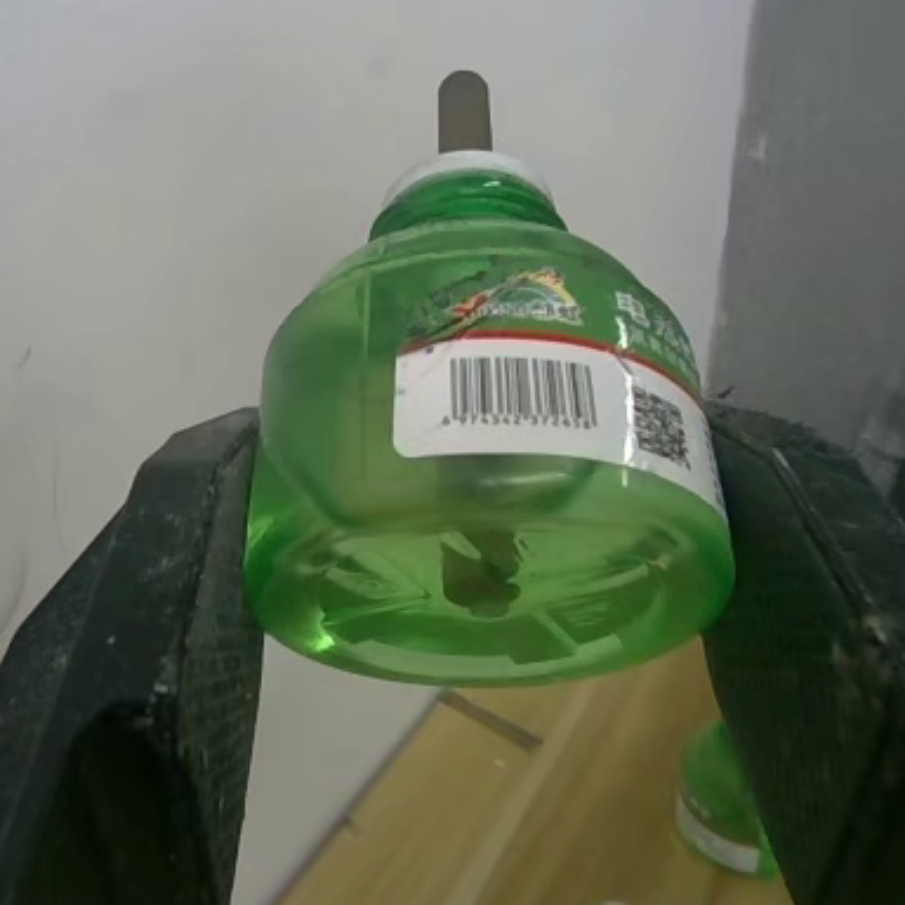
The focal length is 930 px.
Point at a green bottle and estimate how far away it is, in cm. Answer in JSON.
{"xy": [486, 505], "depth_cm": 6.9}
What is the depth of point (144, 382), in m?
0.220
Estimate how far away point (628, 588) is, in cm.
8.0
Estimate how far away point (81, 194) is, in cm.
19.7
